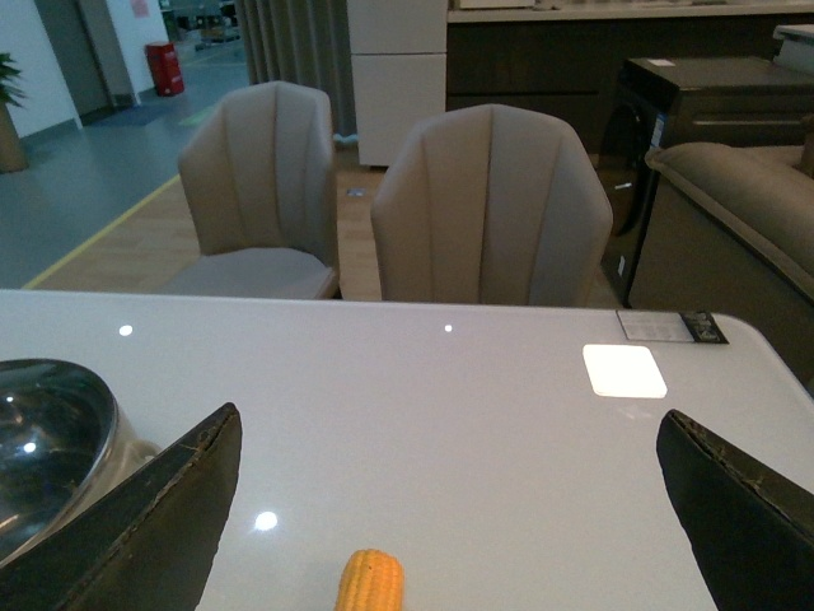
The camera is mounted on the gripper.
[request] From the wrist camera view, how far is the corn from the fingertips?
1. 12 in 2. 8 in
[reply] 1.
